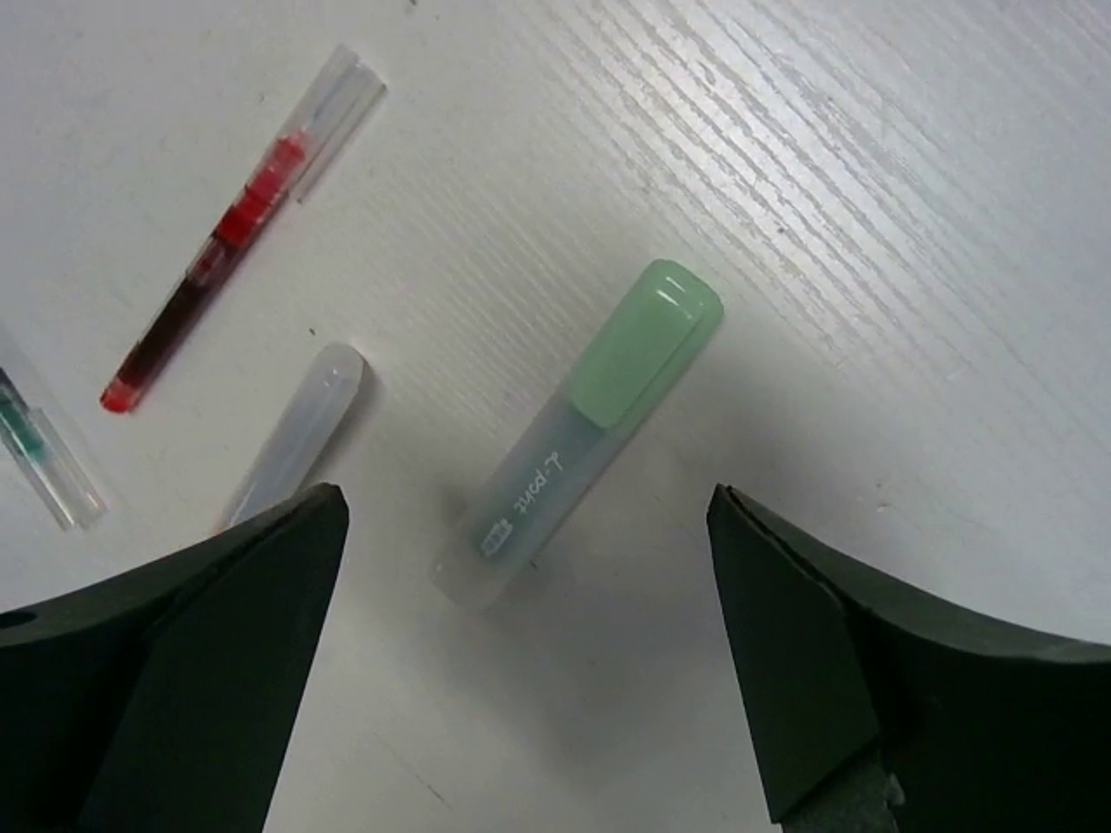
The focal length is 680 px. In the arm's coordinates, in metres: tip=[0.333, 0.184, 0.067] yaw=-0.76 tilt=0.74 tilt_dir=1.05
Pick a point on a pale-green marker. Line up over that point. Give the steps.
Pale-green marker: pixel (582, 426)
Where the gripper would land: (566, 459)
Offset right in the picture ≈ 0.005 m
Offset up in the picture ≈ 0.010 m
Picture right, in the arm's axes = (cos(yaw), sin(yaw)) = (cos(-0.76), sin(-0.76)) = (0.725, -0.689)
Picture up, in the arm's axes = (-sin(yaw), cos(yaw)) = (0.689, 0.725)
Move = offset right · picture right + offset up · picture up = 0.005 · (0.725, -0.689) + 0.010 · (0.689, 0.725) = (0.011, 0.004) m
Target = tip + move = (0.333, 0.184) + (0.011, 0.004) = (0.344, 0.188) m
Distance to move = √(0.011² + 0.004²) = 0.012 m
Lined up to begin with (within 0.02 m)? 0.012 < 0.02, so yes
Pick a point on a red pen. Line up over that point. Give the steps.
Red pen: pixel (226, 235)
Where the gripper would land: (566, 459)
Offset right in the picture ≈ -0.104 m
Offset up in the picture ≈ 0.063 m
Picture right, in the arm's axes = (cos(yaw), sin(yaw)) = (cos(-0.76), sin(-0.76)) = (0.725, -0.689)
Picture up, in the arm's axes = (-sin(yaw), cos(yaw)) = (0.689, 0.725)
Move = offset right · picture right + offset up · picture up = -0.104 · (0.725, -0.689) + 0.063 · (0.689, 0.725) = (-0.032, 0.117) m
Target = tip + move = (0.333, 0.184) + (-0.032, 0.117) = (0.301, 0.301) m
Distance to move = √((-0.032)² + 0.117²) = 0.121 m
Lined up to begin with (within 0.02 m)? 0.121 ≥ 0.02, so no
